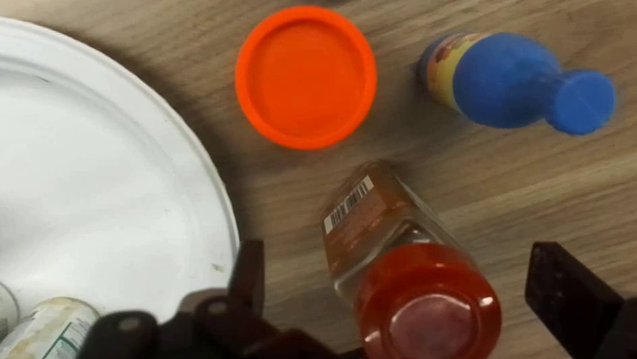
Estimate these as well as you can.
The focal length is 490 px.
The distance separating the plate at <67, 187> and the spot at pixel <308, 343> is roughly nineteen centimetres.
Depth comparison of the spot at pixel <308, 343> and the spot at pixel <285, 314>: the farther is the spot at pixel <285, 314>.
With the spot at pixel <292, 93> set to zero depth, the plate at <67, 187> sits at six centimetres.
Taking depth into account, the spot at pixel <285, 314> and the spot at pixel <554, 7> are twenty centimetres apart.
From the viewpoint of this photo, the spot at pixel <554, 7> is twenty-three centimetres away.
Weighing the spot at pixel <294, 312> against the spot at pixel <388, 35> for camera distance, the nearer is the spot at pixel <388, 35>.
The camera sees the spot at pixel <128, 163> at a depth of twenty-four centimetres.
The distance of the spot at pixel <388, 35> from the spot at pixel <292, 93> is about seven centimetres.
